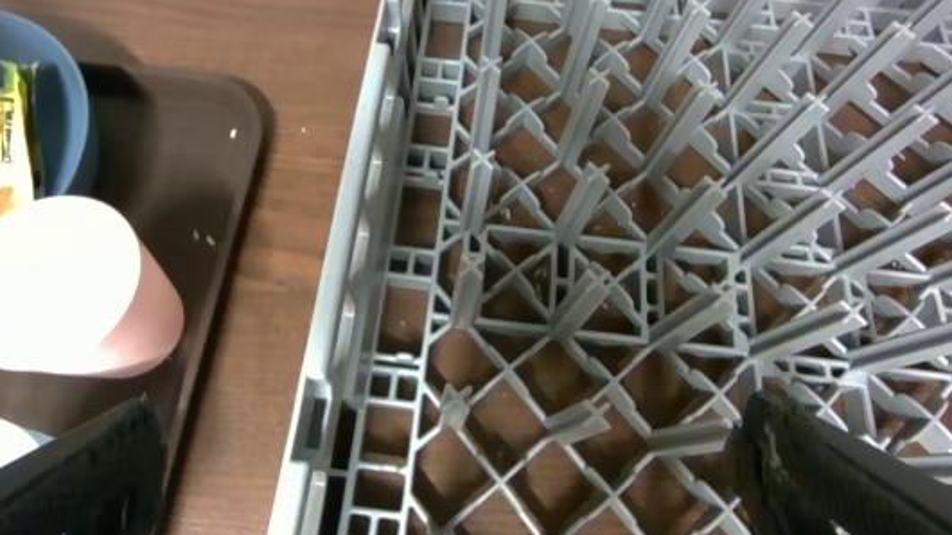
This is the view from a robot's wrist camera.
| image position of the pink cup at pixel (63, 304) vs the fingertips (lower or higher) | higher |
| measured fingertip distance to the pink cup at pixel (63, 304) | 21.0 cm |
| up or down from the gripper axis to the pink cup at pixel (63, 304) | down |
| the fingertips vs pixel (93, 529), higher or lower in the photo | higher |
